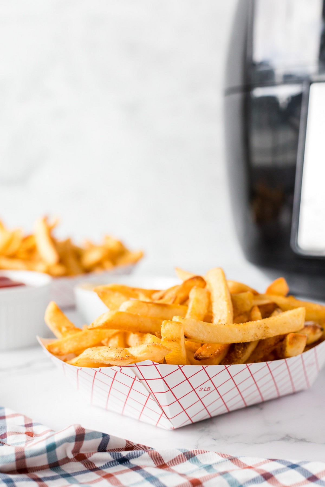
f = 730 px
Does the golden french fry at (243, 328) lie beyond 200 mm of the camera? Yes
Based on this photo, what's the distance between the paper food tray at (72, 281) and the white ramekin at (97, 305)? (Unit: mm) Around 100 mm
Please determine how far apart the spot at pixel (262, 326) and the golden french fry at (243, 328) are. (Unit: mm) Around 13 mm
Q: distance between the spot at pixel (281, 244) and the spot at pixel (180, 330)? (Unit: mm) Around 288 mm
Is the white ramekin at (97, 305) farther from the camera than the paper food tray at (72, 281)? No
Please report the distance between the lens and the spot at pixel (262, 326). (Unit: mm) Around 438 mm
Work out how far the spot at pixel (305, 244) is from the camera's viewpoint. (Unit: mm) Around 657 mm
Which has the larger distance to the camera, the spot at pixel (180, 330) or the spot at pixel (281, 244)? The spot at pixel (281, 244)
